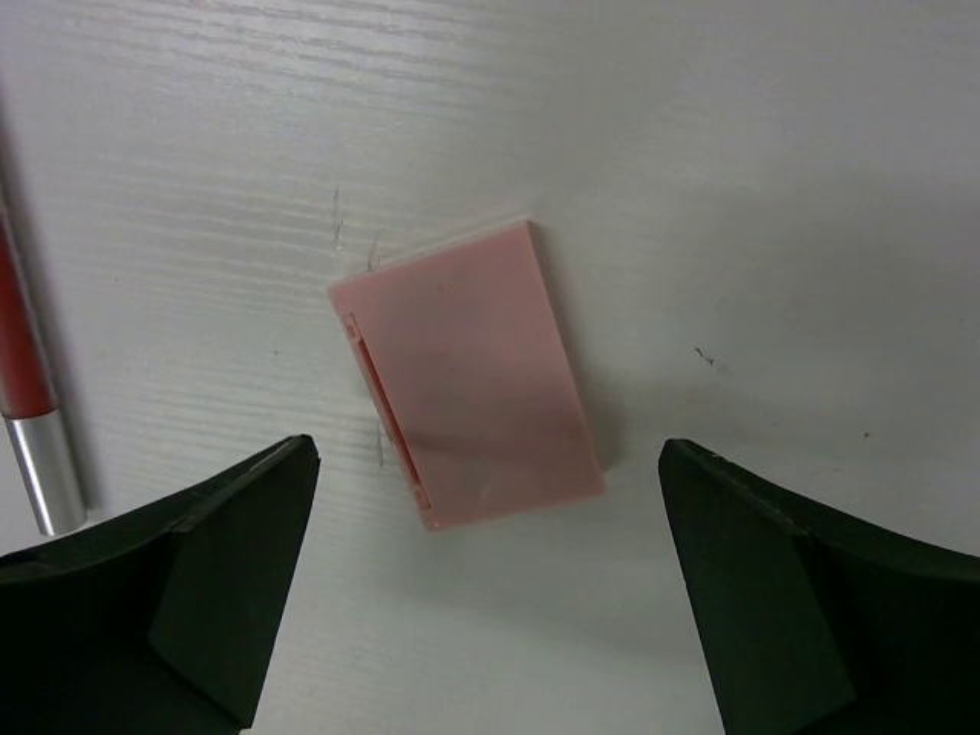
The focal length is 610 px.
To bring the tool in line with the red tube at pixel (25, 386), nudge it left.
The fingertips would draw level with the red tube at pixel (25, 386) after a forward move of 0.9 inches.
